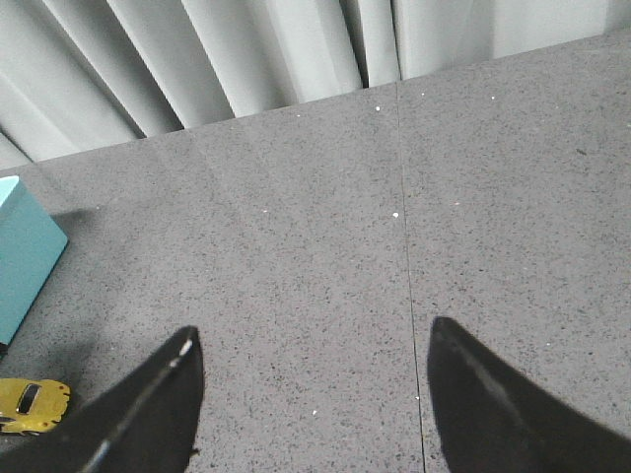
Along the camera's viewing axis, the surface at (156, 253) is 21.8 inches out.
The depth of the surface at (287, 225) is 20.5 inches.
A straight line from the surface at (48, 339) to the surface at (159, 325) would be 5.1 inches long.
